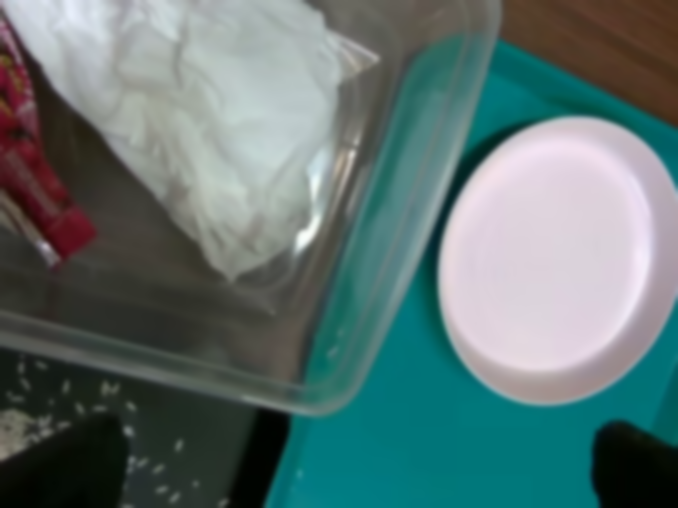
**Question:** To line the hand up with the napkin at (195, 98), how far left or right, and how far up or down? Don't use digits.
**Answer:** left three inches, then up two inches

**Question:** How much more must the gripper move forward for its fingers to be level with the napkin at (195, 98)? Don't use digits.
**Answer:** six inches

